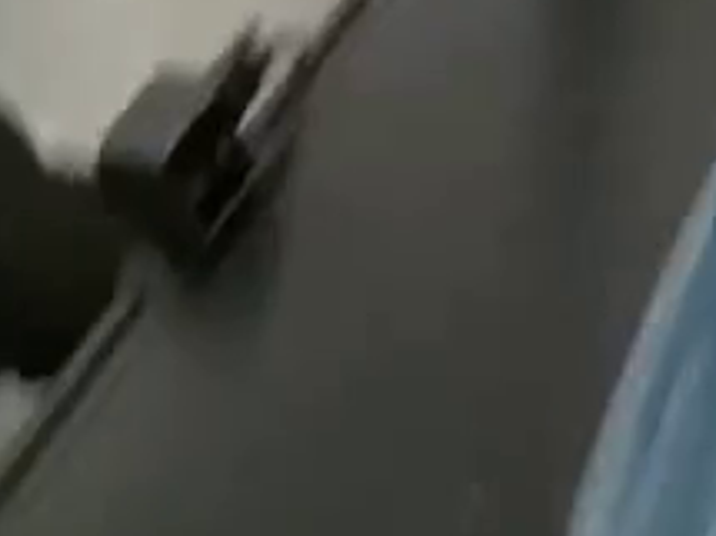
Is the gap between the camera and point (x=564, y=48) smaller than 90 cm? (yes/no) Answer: yes
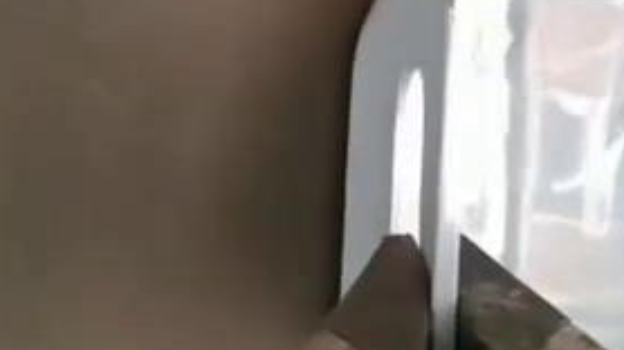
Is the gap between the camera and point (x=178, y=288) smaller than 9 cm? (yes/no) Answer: no
